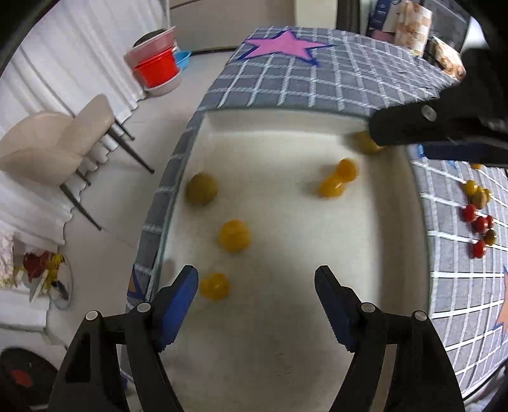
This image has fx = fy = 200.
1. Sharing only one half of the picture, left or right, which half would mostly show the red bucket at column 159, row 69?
left
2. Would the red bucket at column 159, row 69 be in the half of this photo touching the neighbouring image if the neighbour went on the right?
no
